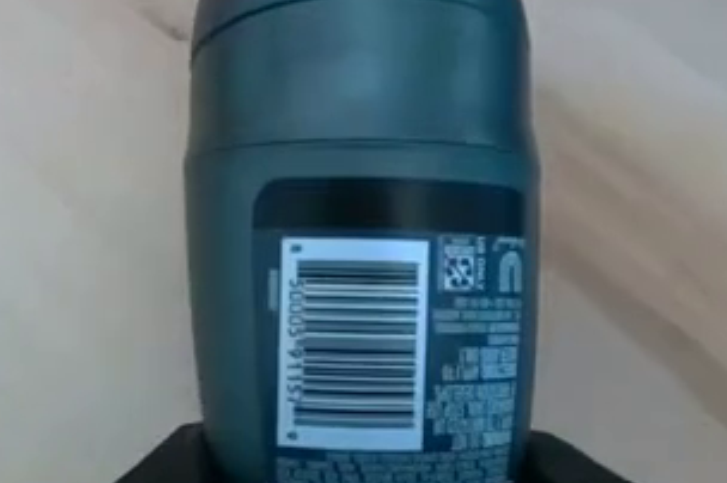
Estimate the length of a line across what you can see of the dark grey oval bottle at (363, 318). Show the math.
True size ≈ 4.0 cm
Edges: (194, 318), (534, 318)
Size in pixels = 534 - 194 = 340 px
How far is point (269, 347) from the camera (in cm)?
8.6
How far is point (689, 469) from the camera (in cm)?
11.8
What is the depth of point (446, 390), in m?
0.085
